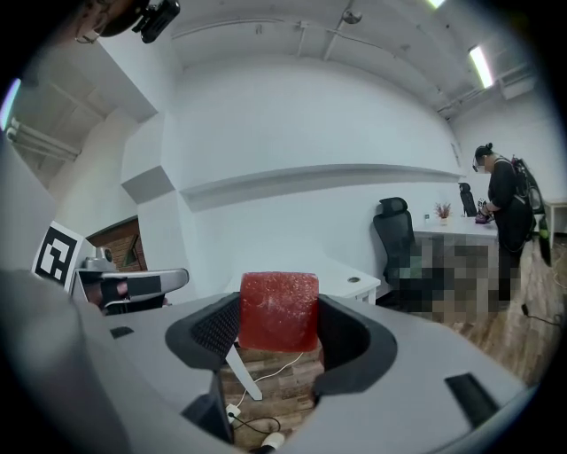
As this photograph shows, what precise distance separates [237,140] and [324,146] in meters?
0.646

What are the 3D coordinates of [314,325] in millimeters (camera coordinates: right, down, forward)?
(26, 82, 96)

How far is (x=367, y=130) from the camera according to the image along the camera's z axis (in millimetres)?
964

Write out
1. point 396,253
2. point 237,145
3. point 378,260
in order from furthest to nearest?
point 378,260 > point 396,253 > point 237,145

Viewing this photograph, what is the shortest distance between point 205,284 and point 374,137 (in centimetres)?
193.9

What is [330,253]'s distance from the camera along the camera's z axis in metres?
1.088

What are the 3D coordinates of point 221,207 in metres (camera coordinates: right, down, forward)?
(-0.474, -0.151, 0.976)

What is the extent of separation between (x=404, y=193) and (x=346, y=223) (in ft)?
2.969

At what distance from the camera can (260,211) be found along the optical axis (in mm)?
1014

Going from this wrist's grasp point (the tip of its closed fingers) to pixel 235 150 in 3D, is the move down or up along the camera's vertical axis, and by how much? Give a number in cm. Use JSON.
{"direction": "up", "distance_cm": 59.3}

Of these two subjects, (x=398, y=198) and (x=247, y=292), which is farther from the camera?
(x=398, y=198)

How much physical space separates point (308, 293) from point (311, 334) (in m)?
0.039

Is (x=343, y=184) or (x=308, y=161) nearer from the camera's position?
(x=308, y=161)

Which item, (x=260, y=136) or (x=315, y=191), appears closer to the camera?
(x=260, y=136)

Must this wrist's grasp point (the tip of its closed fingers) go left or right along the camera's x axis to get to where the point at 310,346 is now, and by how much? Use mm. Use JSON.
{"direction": "right", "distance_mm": 31}

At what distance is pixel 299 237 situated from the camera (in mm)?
1054

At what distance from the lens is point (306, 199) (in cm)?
105.7

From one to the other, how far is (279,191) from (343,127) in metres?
0.801

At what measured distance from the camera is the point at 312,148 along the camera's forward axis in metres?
0.900

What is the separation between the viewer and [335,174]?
1086mm

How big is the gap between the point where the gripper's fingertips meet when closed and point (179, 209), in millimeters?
965

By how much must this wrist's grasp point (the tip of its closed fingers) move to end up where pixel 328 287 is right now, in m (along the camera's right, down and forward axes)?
(0.222, 0.235, 0.484)

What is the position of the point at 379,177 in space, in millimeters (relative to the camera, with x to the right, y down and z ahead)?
(984, -508, 1149)

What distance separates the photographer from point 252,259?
3.315 feet

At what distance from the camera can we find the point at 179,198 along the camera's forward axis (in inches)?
30.60

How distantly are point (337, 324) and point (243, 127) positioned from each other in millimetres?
1156

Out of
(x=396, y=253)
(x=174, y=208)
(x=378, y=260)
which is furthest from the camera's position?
(x=378, y=260)
